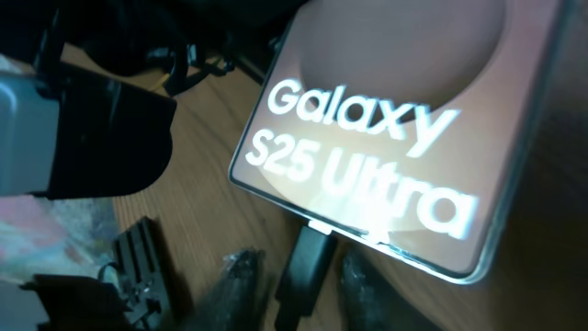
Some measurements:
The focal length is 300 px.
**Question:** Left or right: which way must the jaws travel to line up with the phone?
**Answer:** right

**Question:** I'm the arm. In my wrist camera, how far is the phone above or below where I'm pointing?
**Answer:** Looks like 0.047 m up.

